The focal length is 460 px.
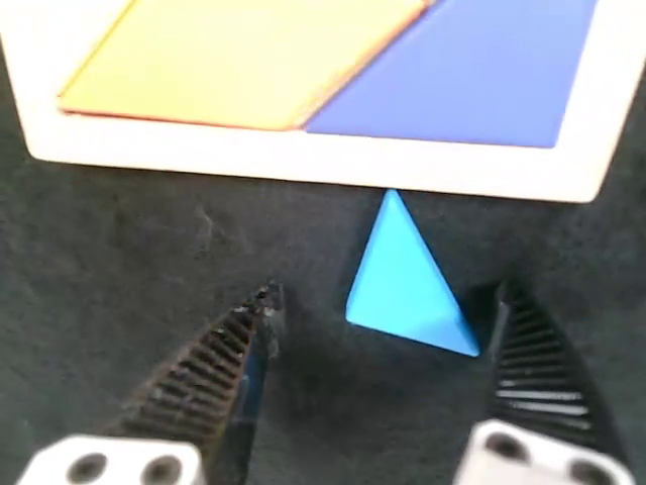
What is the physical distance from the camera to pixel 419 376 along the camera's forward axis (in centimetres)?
13.1

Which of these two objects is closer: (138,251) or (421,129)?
(421,129)

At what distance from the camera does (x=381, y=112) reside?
0.094 m

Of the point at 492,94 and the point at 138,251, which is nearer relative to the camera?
the point at 492,94

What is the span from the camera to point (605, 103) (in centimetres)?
9.0

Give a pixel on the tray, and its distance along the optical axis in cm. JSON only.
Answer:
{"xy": [304, 167], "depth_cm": 10.3}

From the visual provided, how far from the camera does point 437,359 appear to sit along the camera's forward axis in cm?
12.7

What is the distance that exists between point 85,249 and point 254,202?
0.050 m

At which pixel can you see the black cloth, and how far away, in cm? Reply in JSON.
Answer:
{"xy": [152, 254], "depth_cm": 12.2}

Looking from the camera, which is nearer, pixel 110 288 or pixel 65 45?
pixel 65 45

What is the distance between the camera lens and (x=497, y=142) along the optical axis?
95mm

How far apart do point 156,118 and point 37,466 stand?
0.069 m

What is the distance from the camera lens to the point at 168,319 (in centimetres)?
13.2

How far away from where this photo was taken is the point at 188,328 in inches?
5.21

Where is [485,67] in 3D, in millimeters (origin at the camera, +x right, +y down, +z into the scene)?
(32, -32, 88)

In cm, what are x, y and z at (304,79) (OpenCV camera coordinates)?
(-0.3, -3.2, 9.3)

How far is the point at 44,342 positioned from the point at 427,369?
11.5cm

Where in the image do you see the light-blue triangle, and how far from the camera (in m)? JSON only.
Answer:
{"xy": [404, 282], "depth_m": 0.114}

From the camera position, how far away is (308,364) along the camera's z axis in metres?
0.134
